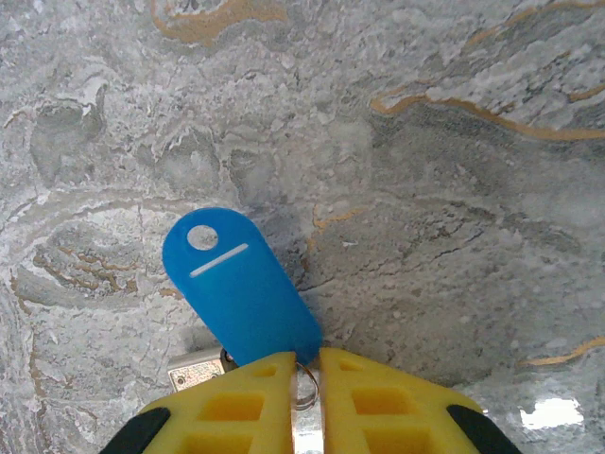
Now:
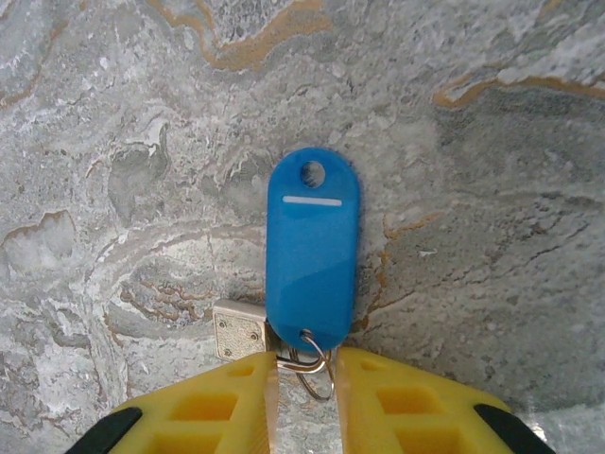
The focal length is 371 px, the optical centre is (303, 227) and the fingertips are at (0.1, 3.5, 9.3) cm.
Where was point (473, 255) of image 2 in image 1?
[388, 250]
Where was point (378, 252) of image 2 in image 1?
[305, 238]
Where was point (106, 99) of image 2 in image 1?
[37, 46]
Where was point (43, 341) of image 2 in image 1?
out of view
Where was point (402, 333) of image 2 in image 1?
[318, 316]
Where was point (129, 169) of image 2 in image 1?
[58, 126]
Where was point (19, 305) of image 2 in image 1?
out of view
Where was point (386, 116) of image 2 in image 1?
[326, 113]
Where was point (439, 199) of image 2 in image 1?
[364, 195]
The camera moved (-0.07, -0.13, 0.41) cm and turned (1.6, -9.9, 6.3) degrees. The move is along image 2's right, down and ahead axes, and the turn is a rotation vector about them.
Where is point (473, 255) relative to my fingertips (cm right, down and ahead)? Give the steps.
Match in image 1: (388, 250)
Lens distortion: small, but the shift is too small to rely on once the turn is undone
Estimated depth: about 7.5 cm
Right of the camera = (x - centre x) * depth / focal length = (473 - 303) * 7.5 / 371 = 3.4 cm
Down from the camera = (y - centre y) * depth / focal length = (255 - 227) * 7.5 / 371 = 0.6 cm
Offset = (right, down, depth) - fingertips = (3.4, 0.6, 7.5) - (0.1, 3.5, 9.3) = (3.3, -2.9, -1.8) cm
Between the fingers? no
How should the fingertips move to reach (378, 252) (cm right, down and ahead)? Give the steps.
Match in image 1: (305, 238)
Lens distortion: small
With the camera's turn undone = (305, 238) rotated by (-1.6, 9.9, -6.3) degrees = (372, 245)
Parallax in y = 245 - 252 = -7 px, too small to triangulate
Estimated depth: about 8.4 cm
Right of the camera = (x - centre x) * depth / focal length = (378 - 303) * 8.4 / 371 = 1.7 cm
Down from the camera = (y - centre y) * depth / focal length = (252 - 227) * 8.4 / 371 = 0.6 cm
Offset = (right, down, depth) - fingertips = (1.7, 0.6, 8.4) - (0.1, 3.5, 9.3) = (1.6, -2.9, -0.9) cm
Between the fingers? no
